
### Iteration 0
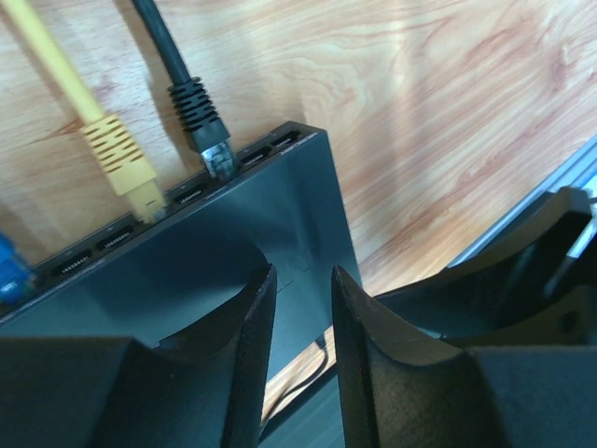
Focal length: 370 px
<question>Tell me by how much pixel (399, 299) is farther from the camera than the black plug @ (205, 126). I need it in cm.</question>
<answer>8.4 centimetres more distance.</answer>

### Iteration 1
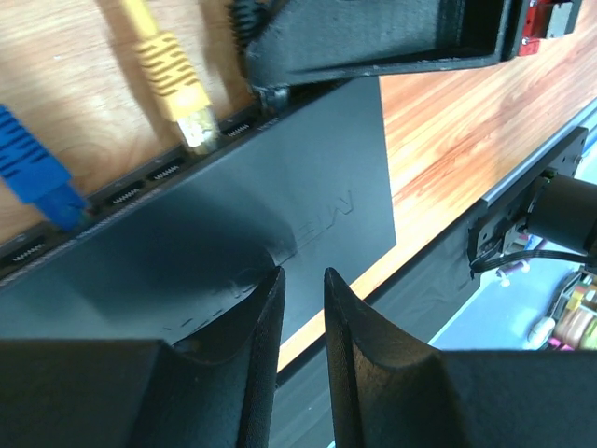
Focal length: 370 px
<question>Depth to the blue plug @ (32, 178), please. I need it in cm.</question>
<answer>8.7 centimetres from the camera.</answer>
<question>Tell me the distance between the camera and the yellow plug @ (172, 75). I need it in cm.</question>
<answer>The camera is 10.3 centimetres from the yellow plug @ (172, 75).</answer>
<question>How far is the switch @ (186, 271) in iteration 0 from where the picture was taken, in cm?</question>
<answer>Roughly 12.6 centimetres from the viewpoint.</answer>

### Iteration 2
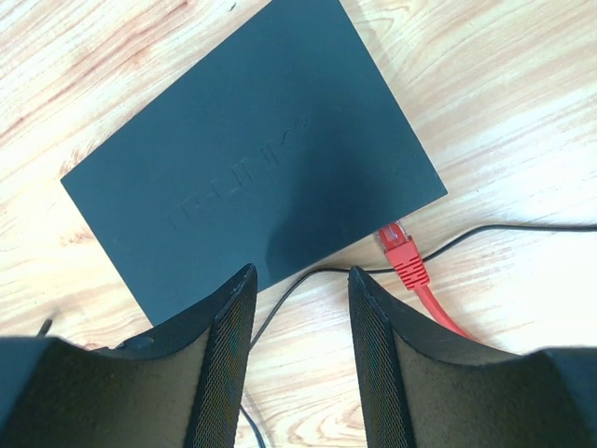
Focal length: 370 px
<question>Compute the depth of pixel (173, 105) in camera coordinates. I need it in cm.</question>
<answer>It's roughly 15.8 centimetres from the lens.</answer>
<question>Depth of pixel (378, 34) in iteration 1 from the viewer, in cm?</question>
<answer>11.3 centimetres or so.</answer>
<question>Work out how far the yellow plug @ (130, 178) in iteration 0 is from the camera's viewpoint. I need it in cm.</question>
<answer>That's 11.1 centimetres.</answer>
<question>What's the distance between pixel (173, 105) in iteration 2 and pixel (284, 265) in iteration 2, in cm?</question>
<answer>It comes to 8.5 centimetres.</answer>
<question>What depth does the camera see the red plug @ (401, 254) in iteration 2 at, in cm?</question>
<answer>About 15.9 centimetres.</answer>
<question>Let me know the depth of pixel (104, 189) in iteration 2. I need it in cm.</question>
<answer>Its depth is about 17.8 centimetres.</answer>
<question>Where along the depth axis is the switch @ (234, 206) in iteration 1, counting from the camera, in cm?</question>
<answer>That's 12.2 centimetres.</answer>
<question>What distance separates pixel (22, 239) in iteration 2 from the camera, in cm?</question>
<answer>About 23.4 centimetres from the camera.</answer>
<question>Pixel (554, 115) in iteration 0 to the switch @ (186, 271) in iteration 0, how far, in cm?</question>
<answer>About 36.7 centimetres.</answer>
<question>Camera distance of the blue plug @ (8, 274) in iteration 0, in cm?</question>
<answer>10.0 centimetres, roughly.</answer>
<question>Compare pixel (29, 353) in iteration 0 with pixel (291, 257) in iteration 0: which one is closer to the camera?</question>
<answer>Pixel (29, 353) in iteration 0.</answer>
